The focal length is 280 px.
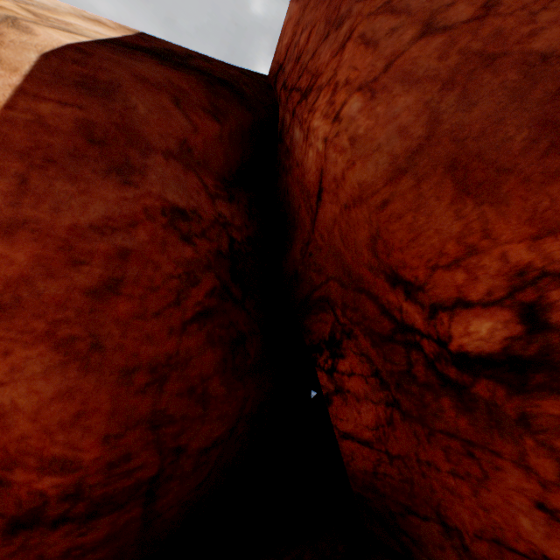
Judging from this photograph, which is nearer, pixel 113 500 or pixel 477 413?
pixel 477 413

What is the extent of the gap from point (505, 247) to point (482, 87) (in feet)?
5.48

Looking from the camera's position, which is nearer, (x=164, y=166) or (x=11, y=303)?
(x=11, y=303)

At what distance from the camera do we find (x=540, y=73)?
2.56 m

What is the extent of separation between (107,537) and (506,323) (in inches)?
192

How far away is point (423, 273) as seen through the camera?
2.99m

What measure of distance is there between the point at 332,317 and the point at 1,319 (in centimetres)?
410

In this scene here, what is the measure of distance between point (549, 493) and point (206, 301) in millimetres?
4081

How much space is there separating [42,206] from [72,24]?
287cm

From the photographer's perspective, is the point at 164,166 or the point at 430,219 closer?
the point at 430,219

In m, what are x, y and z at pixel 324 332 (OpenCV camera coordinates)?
(0.77, 0.93, 4.89)

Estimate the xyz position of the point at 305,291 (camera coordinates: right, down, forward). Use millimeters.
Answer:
(492, 225, 5340)

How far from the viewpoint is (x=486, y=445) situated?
3.01 m

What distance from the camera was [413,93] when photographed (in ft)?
10.1

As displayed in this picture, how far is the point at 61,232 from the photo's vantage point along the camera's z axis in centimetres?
294

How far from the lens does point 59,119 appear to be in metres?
3.12

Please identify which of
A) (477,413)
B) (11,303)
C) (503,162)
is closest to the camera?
(503,162)

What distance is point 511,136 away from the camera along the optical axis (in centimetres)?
256

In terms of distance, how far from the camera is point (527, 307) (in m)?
2.43

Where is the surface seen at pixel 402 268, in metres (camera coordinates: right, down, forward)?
(1.41, -0.14, 3.20)

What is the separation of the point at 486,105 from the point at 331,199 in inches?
76.1

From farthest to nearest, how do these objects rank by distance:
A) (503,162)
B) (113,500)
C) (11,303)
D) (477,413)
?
(113,500) → (477,413) → (11,303) → (503,162)

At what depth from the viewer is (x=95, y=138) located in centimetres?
318
